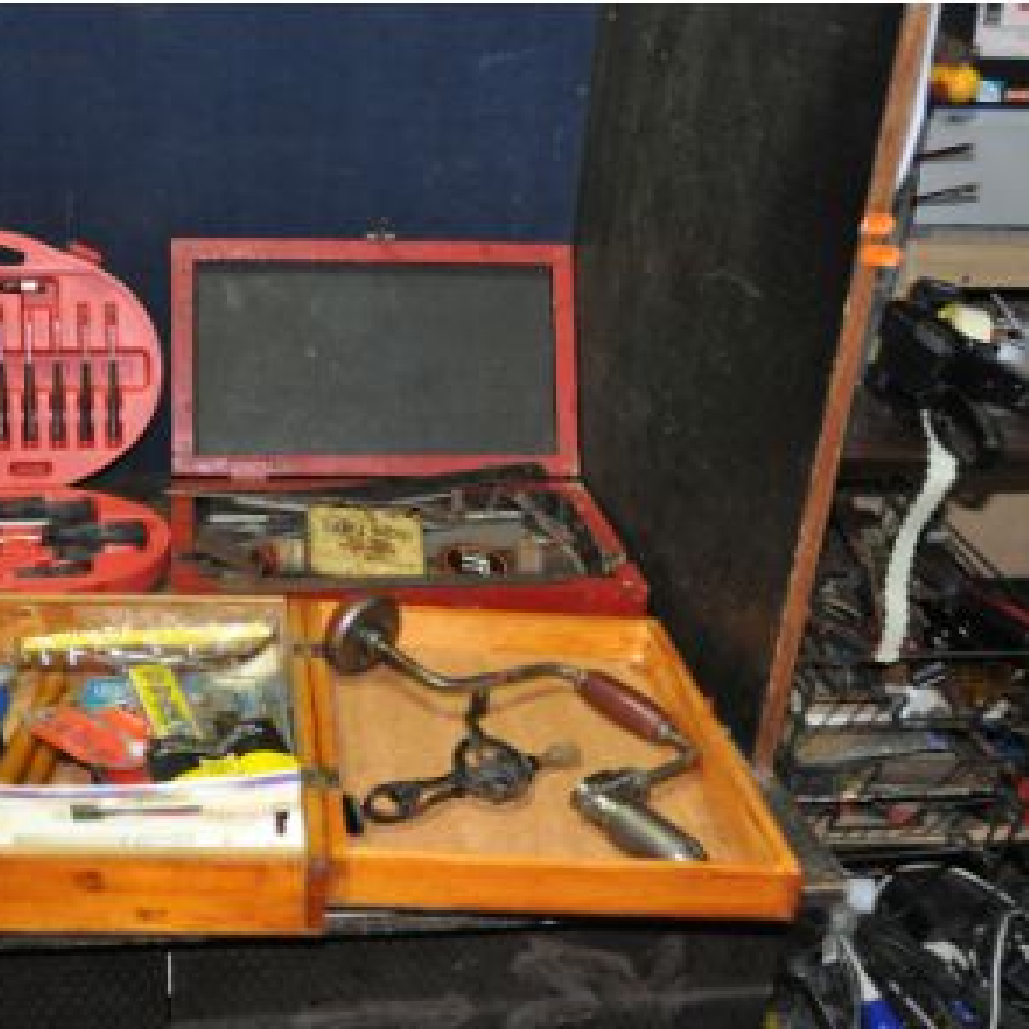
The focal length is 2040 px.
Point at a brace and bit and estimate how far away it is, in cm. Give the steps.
Position in the image: (509, 761)
Edges: (327, 652), (705, 852)
Span in the image = √((705 - 327)² + (852 - 652)²) = 428 px
Actual span ≈ 33.8 cm
Distance = focal length · actual span / span in the image = 2040 · 33.8 / 428 = 161.1 cm
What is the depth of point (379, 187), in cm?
203.8
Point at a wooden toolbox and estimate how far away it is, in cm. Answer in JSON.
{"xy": [337, 764], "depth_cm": 159.0}
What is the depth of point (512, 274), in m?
2.04
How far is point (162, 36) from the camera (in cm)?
195.1
